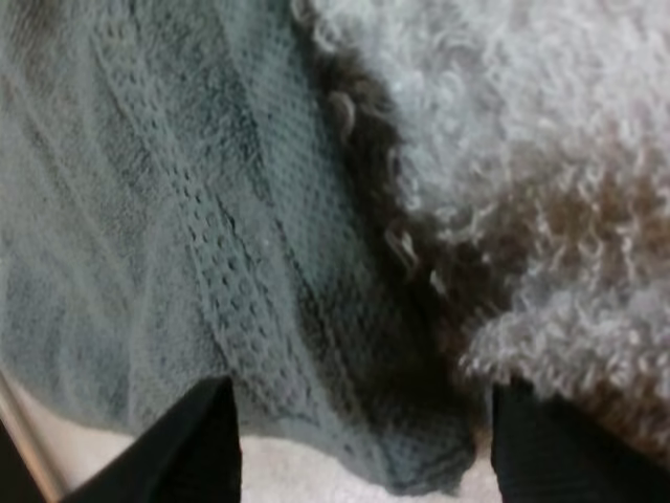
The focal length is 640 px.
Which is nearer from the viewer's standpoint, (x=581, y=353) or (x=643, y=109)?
(x=643, y=109)

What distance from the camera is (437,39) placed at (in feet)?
0.337

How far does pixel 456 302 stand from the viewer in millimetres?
124

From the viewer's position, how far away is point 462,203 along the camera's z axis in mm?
112

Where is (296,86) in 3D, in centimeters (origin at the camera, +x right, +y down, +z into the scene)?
(-0.9, -3.3, 12.0)

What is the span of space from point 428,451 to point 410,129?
0.198ft

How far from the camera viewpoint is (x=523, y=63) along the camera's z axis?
0.093 meters

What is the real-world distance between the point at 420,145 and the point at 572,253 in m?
0.032

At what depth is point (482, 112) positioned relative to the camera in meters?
0.101

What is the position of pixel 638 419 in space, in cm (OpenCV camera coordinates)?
(4.6, 2.5, 10.1)

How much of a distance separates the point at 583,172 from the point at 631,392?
0.035 metres

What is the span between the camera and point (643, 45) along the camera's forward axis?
0.266 ft

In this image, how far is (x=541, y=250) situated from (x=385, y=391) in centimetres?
4.1

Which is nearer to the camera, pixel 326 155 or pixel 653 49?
pixel 653 49

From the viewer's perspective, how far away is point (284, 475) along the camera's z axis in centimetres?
22.0

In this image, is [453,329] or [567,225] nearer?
[567,225]

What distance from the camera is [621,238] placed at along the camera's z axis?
93mm

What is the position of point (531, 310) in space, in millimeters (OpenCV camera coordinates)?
(33, 9, 111)

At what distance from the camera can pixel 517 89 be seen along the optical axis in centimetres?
9.5

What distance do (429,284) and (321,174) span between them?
3.0cm
